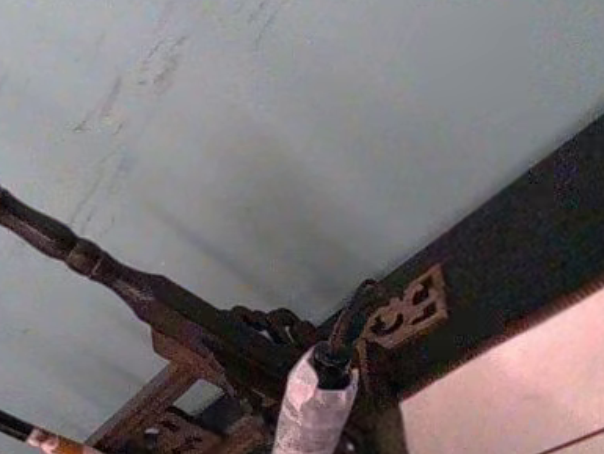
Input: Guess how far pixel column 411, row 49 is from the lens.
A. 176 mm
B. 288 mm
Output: B
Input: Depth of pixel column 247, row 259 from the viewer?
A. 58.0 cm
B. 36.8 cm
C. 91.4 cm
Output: B
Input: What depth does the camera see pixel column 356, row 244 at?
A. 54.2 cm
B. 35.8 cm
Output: B
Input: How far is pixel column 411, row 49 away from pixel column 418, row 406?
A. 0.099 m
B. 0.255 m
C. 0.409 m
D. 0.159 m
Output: D
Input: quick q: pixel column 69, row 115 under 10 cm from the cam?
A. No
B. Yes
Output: A
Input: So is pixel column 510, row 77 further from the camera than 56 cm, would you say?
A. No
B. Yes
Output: A
